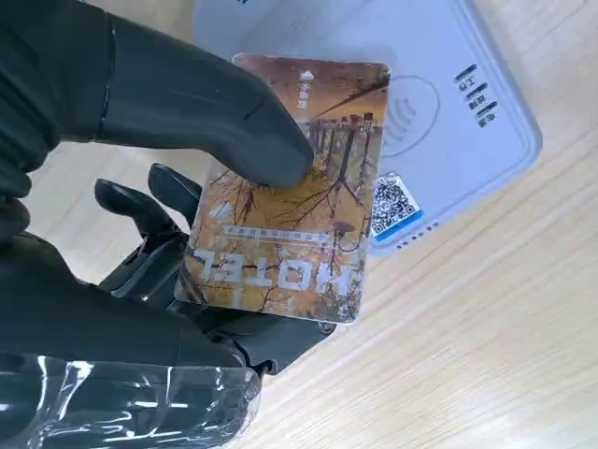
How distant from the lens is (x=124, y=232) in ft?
0.679

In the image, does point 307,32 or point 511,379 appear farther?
point 511,379

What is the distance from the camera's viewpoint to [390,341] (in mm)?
248

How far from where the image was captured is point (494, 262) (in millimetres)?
217

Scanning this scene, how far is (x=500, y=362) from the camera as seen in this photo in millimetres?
257

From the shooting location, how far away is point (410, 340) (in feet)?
0.810

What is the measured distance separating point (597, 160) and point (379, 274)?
0.383ft

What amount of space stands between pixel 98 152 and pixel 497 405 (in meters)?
0.296

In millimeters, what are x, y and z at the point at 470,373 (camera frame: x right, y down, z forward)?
(113, 98, 262)

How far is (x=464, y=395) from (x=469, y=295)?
9.1 cm

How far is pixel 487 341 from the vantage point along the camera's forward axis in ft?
0.813

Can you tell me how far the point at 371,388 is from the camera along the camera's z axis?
0.886 feet

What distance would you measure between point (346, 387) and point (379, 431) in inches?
2.27

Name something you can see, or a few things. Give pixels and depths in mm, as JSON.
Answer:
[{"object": "white card reader", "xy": [440, 103], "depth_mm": 158}]

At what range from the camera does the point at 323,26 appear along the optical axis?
5.71 inches

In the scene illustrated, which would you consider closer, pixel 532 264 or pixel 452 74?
pixel 452 74

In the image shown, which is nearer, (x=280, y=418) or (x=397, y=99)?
(x=397, y=99)

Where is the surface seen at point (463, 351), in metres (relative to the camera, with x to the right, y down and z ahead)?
(0.104, 0.080, 0.252)
